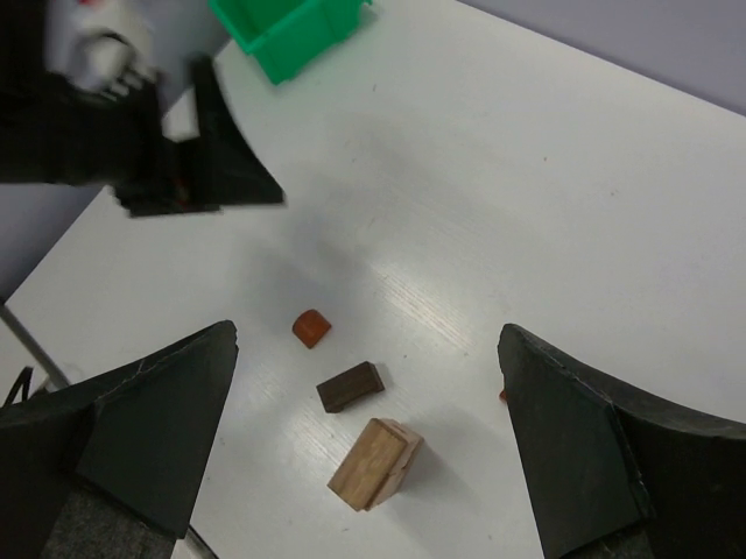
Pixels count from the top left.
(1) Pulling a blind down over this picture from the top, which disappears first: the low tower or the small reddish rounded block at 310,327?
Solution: The small reddish rounded block
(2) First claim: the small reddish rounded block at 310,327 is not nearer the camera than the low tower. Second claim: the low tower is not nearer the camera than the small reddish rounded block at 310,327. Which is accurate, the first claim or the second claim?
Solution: The first claim
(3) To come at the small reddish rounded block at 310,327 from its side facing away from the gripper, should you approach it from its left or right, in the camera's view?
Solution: Left
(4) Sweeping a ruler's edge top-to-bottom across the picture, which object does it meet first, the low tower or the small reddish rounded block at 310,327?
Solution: The small reddish rounded block
